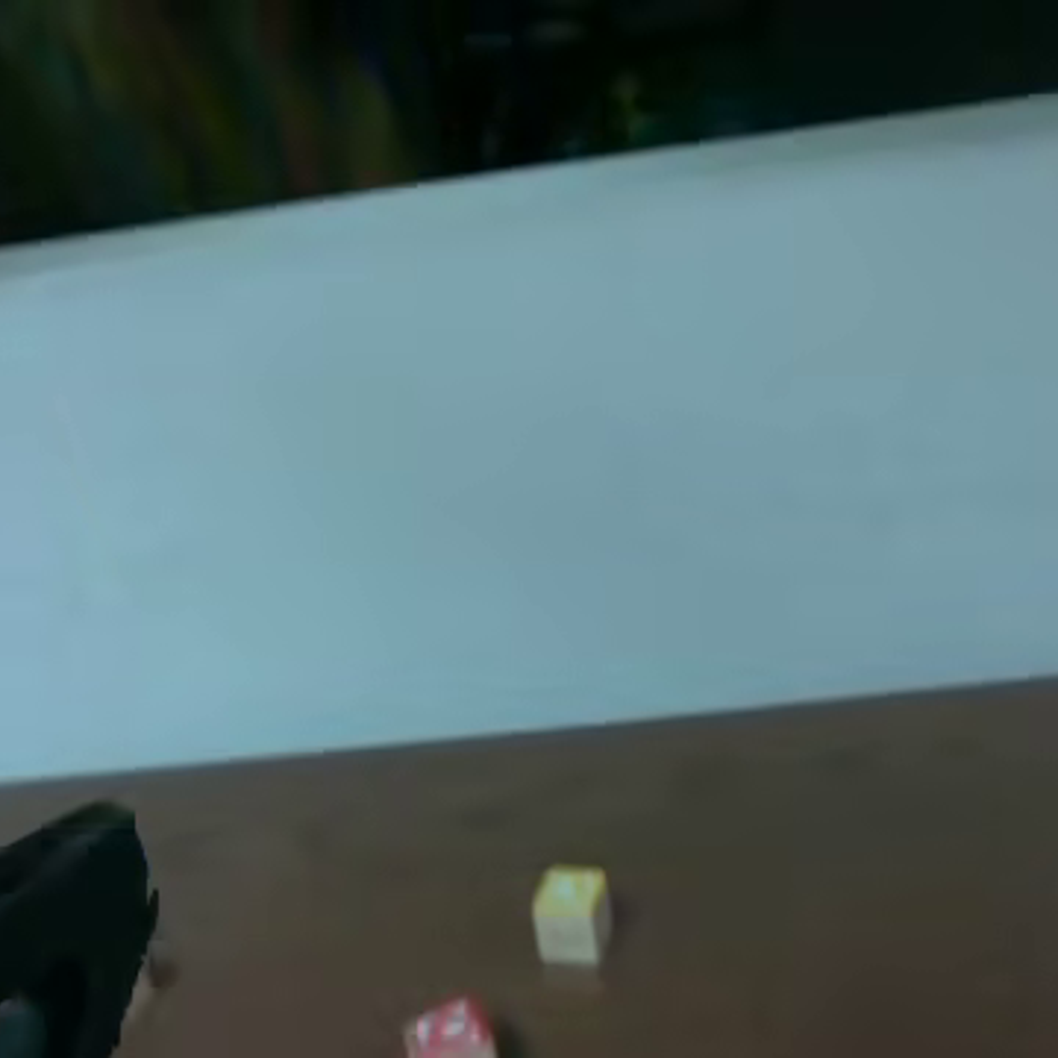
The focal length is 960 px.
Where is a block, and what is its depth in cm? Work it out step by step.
Location: (568, 900)
Opposite edges: (571, 868), (571, 962)
Size in pixels = 962 − 868 = 94 px
Physical size ≈ 4.3 cm
Distance from the camera = focal length × physical size ÷ size in pixels = 960 × 4.3 ÷ 94 = 43.9 cm
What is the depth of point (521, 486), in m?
0.645
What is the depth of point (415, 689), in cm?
68.8
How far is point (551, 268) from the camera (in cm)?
60.7
